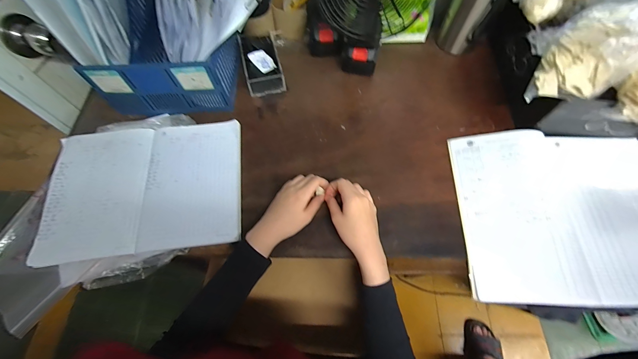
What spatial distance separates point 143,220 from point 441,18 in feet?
2.462

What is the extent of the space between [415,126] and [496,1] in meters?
0.276

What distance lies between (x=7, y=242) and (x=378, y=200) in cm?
63.4

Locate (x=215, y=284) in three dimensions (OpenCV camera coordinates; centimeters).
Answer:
(-16.3, 16.4, 42.2)

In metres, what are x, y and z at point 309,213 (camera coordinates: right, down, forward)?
(-0.016, 0.057, 0.451)

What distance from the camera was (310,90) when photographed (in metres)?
0.601

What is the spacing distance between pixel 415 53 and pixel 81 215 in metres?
0.765

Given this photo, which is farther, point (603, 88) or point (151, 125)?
point (151, 125)

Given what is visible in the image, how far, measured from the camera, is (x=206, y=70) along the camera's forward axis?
0.476 meters

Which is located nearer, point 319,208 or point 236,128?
point 319,208

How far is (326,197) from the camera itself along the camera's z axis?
0.473 meters

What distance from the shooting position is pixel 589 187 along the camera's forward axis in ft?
1.548

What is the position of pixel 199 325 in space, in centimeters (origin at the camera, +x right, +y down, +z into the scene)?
(-17.8, 21.8, 40.2)

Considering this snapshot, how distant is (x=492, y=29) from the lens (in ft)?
1.997

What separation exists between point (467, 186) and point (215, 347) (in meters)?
0.500

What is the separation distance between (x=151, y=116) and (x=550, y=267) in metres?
0.771

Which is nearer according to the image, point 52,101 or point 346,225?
point 346,225

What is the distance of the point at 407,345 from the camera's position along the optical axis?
401 mm

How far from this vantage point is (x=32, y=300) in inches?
16.80

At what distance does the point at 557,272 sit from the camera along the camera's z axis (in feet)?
1.356

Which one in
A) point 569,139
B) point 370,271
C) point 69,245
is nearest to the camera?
point 370,271

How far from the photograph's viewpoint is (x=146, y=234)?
17.93 inches

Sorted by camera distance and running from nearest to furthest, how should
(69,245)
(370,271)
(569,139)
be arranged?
(370,271) < (69,245) < (569,139)
